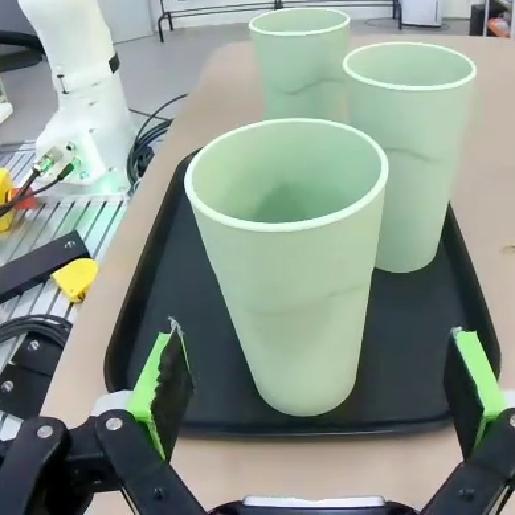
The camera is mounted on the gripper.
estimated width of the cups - 7.5 cm
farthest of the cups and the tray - The tray
